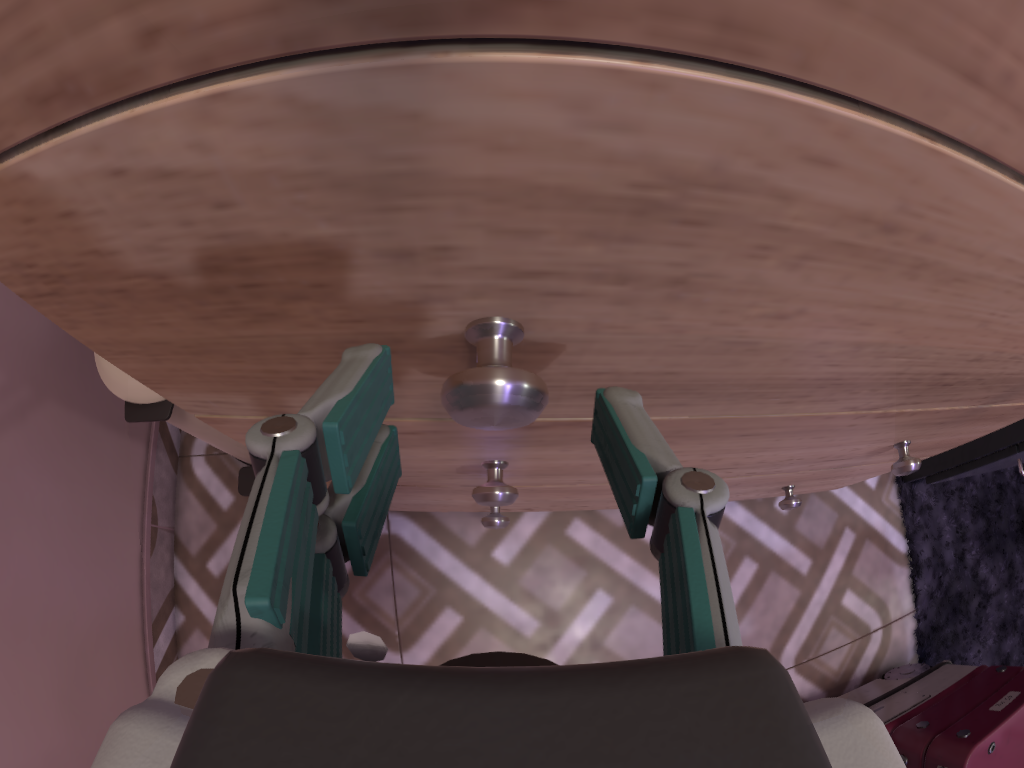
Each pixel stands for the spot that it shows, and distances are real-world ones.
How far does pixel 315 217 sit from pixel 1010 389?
45.0 cm

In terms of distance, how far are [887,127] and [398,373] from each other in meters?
0.185

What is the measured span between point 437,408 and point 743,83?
0.198 meters

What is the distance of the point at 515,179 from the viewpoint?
3.84 inches

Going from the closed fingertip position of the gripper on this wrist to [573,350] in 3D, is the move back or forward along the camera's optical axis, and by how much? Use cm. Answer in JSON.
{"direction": "forward", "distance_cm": 4.7}

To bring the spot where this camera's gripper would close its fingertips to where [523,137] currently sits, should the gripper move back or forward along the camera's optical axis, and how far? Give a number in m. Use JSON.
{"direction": "back", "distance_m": 0.045}

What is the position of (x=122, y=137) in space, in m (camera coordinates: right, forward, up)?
(-0.083, 0.071, 0.052)

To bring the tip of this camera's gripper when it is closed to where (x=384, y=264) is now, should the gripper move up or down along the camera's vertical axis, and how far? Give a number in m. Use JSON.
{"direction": "up", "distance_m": 0.048}

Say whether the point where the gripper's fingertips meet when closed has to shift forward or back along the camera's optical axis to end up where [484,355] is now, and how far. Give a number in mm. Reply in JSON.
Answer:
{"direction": "forward", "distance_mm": 23}

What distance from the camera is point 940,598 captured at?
68.4 cm

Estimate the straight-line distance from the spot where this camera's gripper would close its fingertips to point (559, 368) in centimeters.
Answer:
7.0

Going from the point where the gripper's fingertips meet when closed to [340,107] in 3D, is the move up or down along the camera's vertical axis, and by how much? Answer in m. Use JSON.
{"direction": "up", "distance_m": 0.067}

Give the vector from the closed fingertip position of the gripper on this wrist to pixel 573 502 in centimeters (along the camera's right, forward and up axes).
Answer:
(8.2, 46.6, -13.3)

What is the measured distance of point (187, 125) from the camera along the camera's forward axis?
73mm

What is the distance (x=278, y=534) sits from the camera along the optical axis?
0.063 meters

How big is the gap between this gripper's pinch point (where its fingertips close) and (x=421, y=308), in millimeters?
48

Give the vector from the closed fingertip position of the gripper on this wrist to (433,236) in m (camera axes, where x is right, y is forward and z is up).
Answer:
(-0.015, -0.017, 0.052)

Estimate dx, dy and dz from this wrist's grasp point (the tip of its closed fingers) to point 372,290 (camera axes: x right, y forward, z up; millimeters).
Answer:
(-36, 6, 43)

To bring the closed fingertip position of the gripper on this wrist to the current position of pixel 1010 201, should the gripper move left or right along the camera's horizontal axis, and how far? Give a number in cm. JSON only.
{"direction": "right", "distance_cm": 14.7}

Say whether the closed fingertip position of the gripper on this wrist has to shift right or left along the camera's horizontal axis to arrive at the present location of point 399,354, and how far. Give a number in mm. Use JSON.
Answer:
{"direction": "left", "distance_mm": 37}
